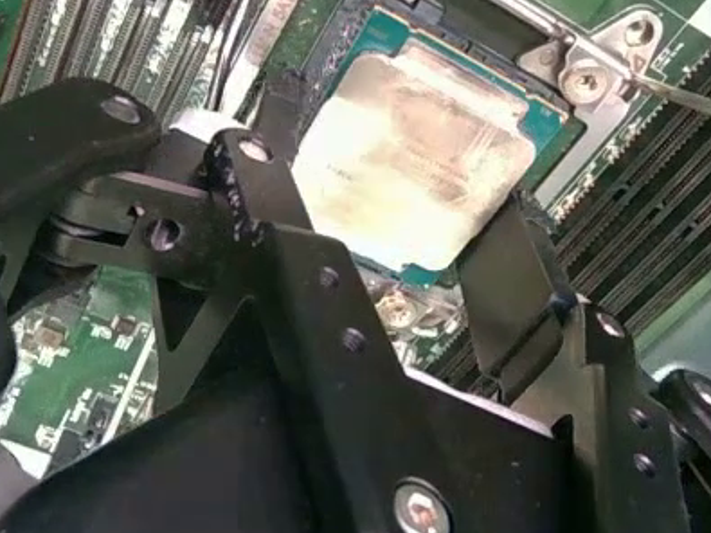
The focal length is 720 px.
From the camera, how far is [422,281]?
0.161 metres

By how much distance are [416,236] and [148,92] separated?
0.063m

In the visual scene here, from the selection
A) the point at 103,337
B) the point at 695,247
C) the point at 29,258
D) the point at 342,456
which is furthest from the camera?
the point at 103,337

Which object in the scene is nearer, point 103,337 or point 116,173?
point 116,173

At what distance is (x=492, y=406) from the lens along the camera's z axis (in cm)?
9.4

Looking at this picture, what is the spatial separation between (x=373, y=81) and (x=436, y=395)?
0.215 feet

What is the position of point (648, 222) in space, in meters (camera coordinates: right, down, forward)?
(0.067, -0.010, 0.164)

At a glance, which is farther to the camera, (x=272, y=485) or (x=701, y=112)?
(x=701, y=112)

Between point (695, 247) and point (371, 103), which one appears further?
point (695, 247)

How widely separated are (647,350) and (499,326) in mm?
76

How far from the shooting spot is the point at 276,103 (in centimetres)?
12.9

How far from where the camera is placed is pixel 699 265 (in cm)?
17.2

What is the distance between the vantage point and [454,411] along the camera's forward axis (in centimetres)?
8.8

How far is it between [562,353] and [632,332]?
0.270 feet

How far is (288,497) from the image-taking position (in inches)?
2.63

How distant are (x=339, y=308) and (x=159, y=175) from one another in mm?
39

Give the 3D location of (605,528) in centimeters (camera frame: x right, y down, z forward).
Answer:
(2.5, 2.7, 7.5)

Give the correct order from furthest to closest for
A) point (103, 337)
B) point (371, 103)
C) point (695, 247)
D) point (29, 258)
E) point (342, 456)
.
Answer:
point (103, 337)
point (695, 247)
point (371, 103)
point (29, 258)
point (342, 456)

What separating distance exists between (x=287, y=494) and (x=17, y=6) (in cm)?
10.5

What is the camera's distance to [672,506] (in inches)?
3.27

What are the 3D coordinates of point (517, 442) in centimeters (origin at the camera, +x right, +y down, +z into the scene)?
(2.0, 2.1, 8.9)

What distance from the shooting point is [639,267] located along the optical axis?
17.2 cm

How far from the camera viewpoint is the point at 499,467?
84 mm
